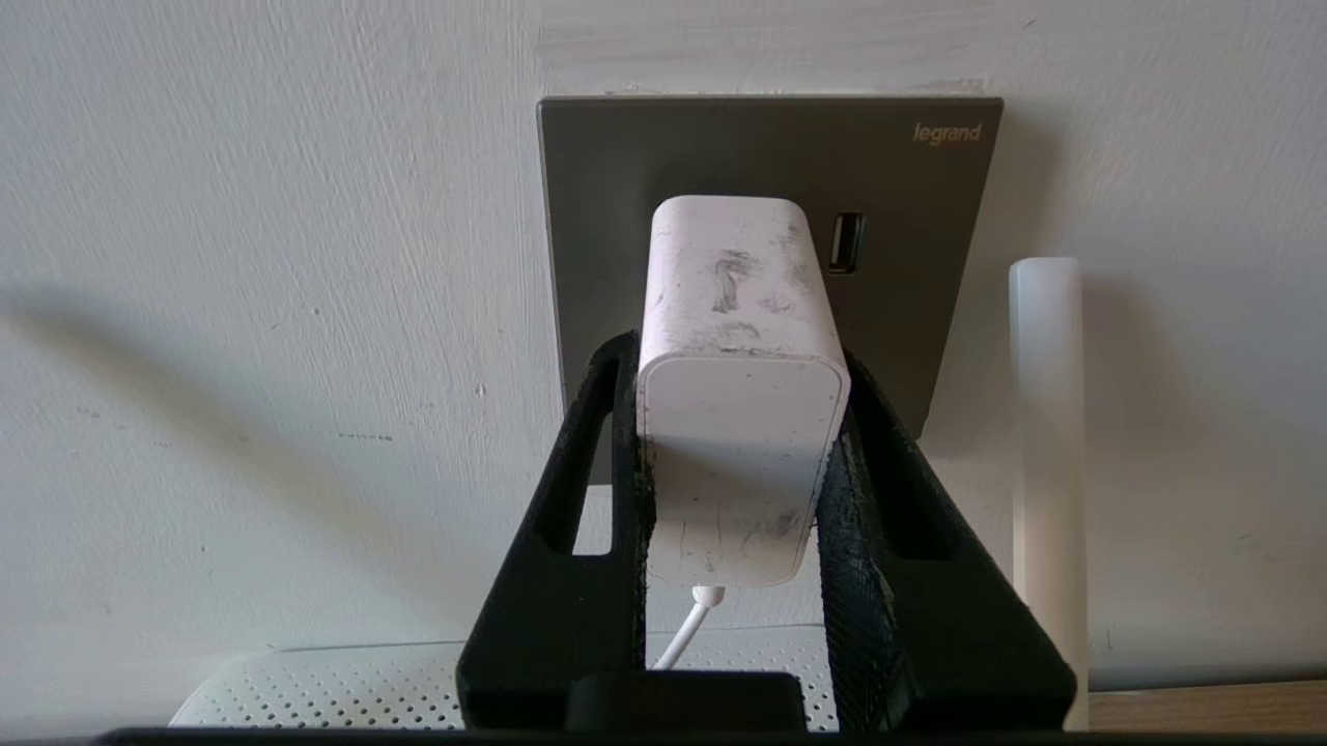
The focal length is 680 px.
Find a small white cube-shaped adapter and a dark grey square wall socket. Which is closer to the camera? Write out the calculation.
Small white cube-shaped adapter: at (743, 384), depth: about 9.5 cm
Dark grey square wall socket: at (877, 162), depth: about 12.8 cm
Compare the depths: 9.5 < 12.8
Closer to the camera: small white cube-shaped adapter
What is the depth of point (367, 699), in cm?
19.6
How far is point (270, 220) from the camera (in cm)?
13.9
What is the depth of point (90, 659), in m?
0.207
